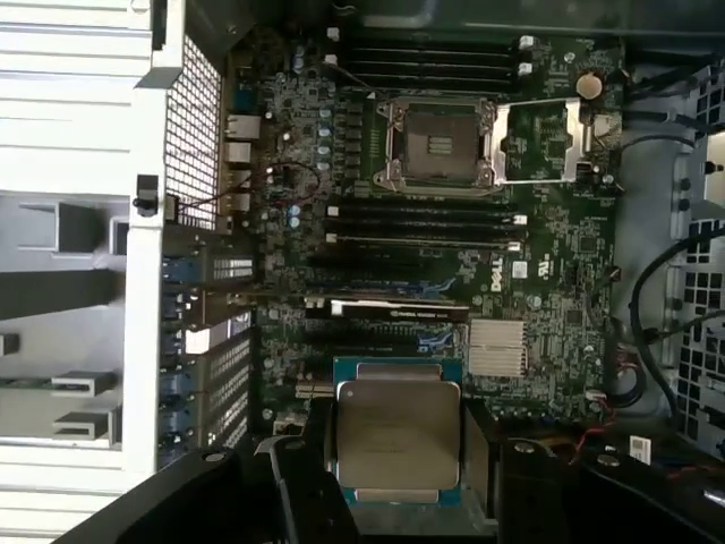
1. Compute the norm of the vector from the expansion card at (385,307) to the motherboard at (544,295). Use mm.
149
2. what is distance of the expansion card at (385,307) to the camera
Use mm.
290
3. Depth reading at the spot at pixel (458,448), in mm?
156
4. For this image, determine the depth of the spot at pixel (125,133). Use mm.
379
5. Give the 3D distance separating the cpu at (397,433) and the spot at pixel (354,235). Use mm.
215
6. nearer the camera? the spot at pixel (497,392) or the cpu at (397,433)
cpu at (397,433)
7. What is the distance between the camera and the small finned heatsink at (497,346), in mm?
357
